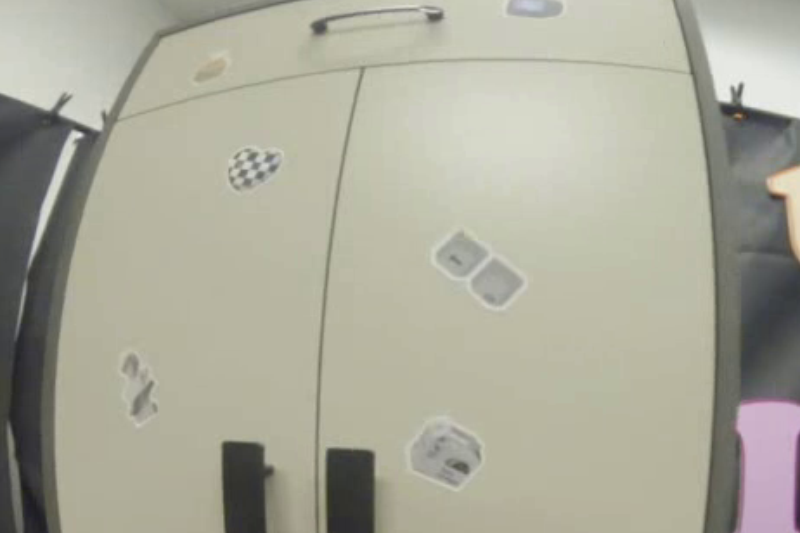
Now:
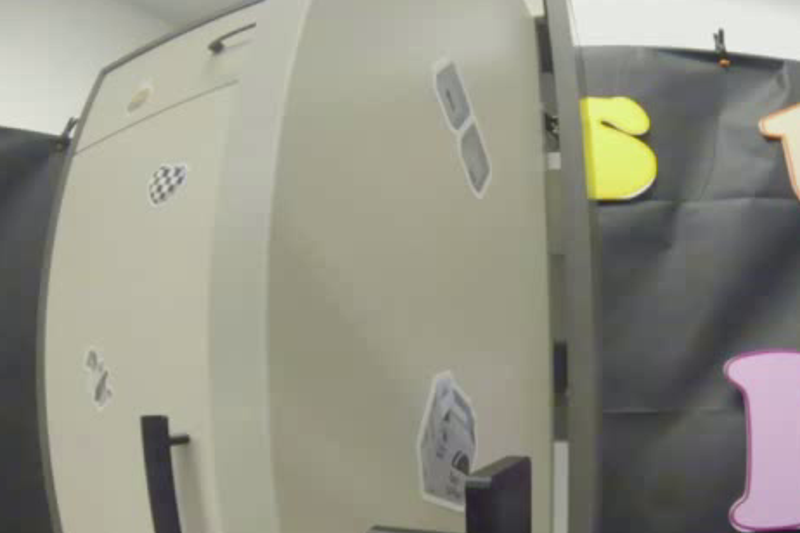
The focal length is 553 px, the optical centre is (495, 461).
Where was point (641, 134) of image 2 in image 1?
hidden
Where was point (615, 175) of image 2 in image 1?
hidden
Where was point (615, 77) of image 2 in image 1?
hidden
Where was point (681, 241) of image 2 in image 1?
hidden
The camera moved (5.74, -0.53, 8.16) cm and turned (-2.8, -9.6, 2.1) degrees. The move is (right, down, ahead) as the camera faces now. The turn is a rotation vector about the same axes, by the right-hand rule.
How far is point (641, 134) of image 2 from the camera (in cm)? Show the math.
Match in image 1: hidden, so can't triangulate
Depth ≈ 34.7 cm
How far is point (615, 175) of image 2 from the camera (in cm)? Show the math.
Match in image 1: hidden, so can't triangulate
Depth ≈ 35.5 cm
